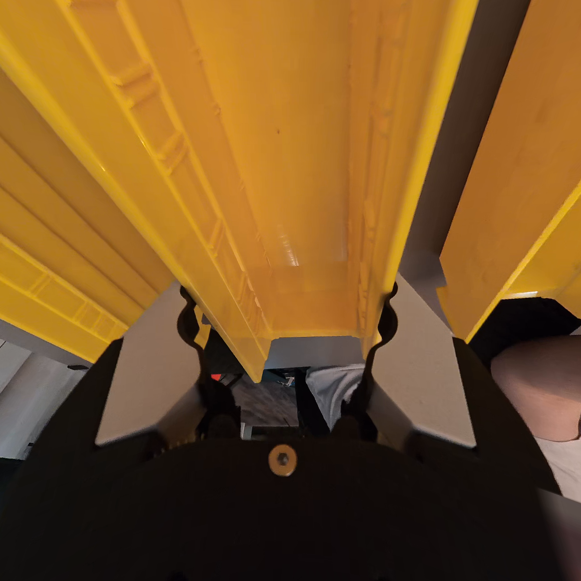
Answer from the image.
Prompt: In this picture, how far from the camera is the surface at (506, 142)? (Unit: centimeters) Just the number.
Response: 14.5

Prompt: Judging from the image, how far is the surface at (391, 343) from the surface at (506, 142)? (Unit: centimeters) Just the number.
Response: 15.5

Prompt: Which one is more in the foreground, the surface at (325, 373) or the surface at (162, 81)?
Response: surface at (162, 81)

